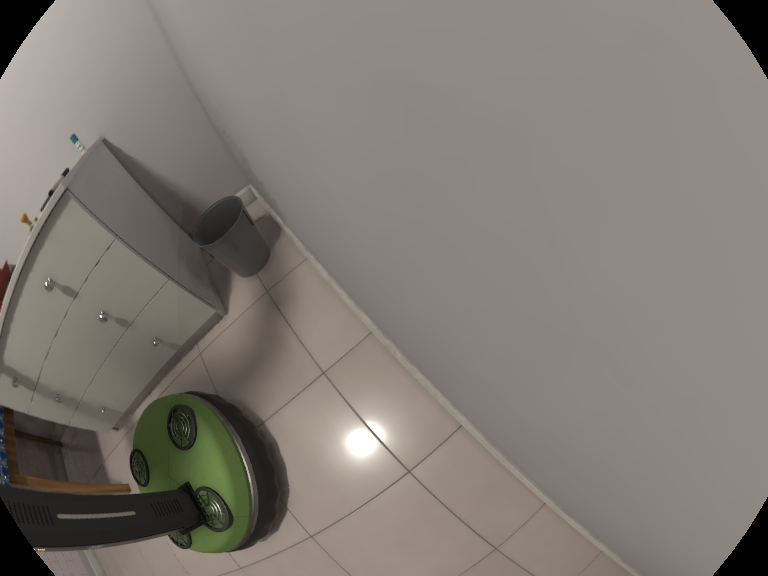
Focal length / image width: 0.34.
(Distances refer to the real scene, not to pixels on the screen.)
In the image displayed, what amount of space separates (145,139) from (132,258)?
23.07 inches

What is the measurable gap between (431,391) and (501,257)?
0.617m

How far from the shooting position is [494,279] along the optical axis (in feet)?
0.392

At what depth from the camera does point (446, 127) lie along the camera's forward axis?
0.253 ft

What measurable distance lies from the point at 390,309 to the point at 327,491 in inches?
25.50

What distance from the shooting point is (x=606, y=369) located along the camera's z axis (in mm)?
82

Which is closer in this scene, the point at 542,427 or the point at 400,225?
the point at 400,225

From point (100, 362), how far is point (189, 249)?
64.8 cm

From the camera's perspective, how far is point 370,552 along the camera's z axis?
0.505 m

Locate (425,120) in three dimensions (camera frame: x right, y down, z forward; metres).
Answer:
(0.015, -0.061, 0.082)

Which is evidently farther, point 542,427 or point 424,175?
point 542,427

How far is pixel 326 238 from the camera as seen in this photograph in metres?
0.419

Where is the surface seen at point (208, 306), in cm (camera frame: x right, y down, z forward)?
(-64.8, 6.8, 82.3)

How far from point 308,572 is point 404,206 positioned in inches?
41.73

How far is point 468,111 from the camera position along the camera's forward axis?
0.065 m

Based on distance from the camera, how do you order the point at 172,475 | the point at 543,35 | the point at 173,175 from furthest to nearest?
the point at 173,175
the point at 172,475
the point at 543,35

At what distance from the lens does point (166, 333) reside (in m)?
0.731

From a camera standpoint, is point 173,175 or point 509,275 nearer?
point 509,275

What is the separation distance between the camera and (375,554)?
500 mm

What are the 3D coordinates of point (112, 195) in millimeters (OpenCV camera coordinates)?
(-853, -291, 471)

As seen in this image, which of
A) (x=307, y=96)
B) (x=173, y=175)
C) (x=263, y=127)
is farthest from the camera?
(x=173, y=175)

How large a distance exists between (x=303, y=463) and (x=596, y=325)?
0.855 meters

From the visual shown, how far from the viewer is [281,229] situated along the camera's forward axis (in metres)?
1.095
